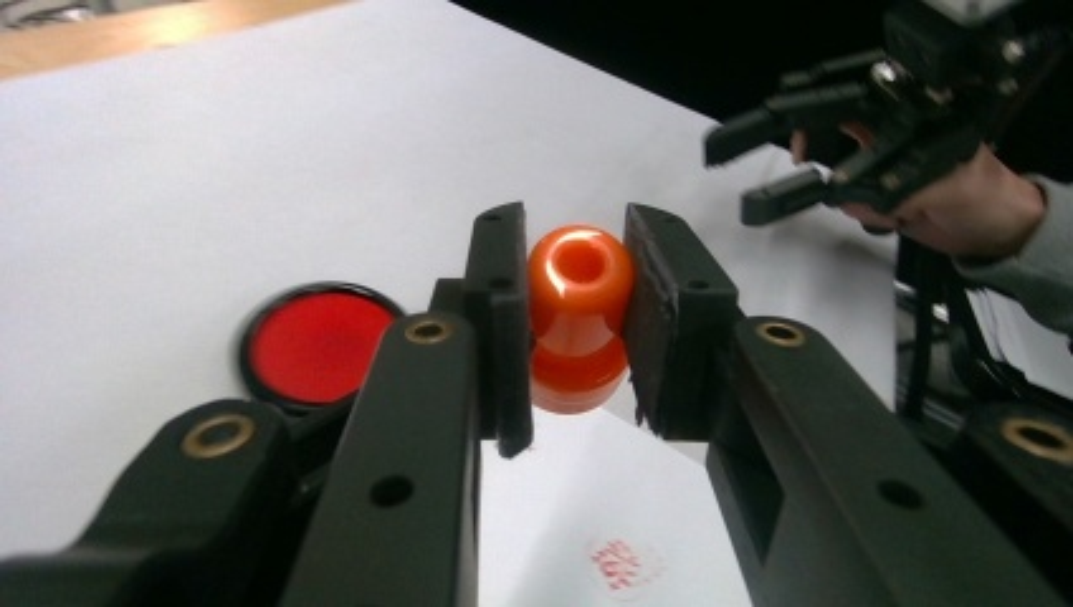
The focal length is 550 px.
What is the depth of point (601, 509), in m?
0.205
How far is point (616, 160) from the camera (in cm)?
39.5
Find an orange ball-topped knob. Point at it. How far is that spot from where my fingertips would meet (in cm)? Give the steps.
Where the fingertips would meet: at (560, 279), depth ~ 10.8 cm
Orange ball-topped knob: at (578, 259), depth ~ 10.4 cm
Forward = object depth - fingertip depth = 10.4 - 10.8 = -0.4 cm
Right of the fingertips ~ 0.3 cm
Down from the fingertips ~ -0.4 cm
Straight-line distance = sqrt(forward**2 + right**2 + down**2) = sqrt((-0.4)**2 + 0.3**2 + (-0.4)**2) = 0.6 cm
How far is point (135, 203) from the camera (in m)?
0.258
